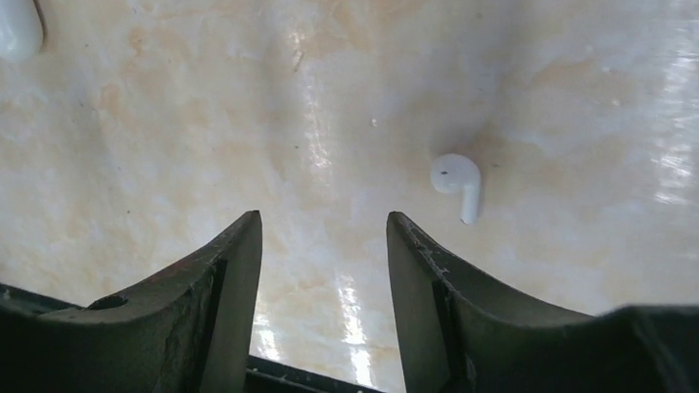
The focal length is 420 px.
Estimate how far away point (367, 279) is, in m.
0.21
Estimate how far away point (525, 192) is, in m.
0.16
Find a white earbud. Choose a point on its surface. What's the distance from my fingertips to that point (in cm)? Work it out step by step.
Where the fingertips would meet: pixel (324, 219), depth ≈ 14.9 cm
White earbud: pixel (455, 172), depth ≈ 17.3 cm
Ahead = object depth - fingertip depth = 17.3 - 14.9 = 2.4 cm
Right of the fingertips ≈ 5.3 cm
Down from the fingertips ≈ -1.5 cm
Distance = sqrt(ahead^2 + right^2 + down^2) = sqrt(2.4^2 + 5.3^2 + (-1.5)^2) = 6.0 cm
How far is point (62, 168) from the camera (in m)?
0.30
